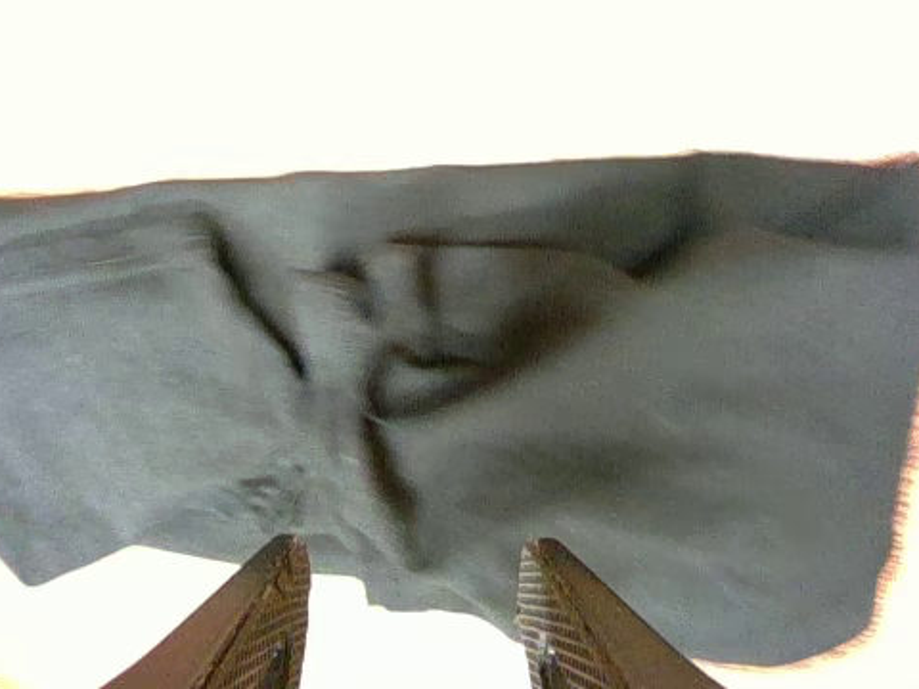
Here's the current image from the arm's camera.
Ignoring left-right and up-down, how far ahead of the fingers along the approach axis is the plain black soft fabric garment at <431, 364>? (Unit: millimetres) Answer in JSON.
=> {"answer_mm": 142}
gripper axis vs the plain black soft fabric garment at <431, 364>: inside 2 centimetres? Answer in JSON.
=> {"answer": false}
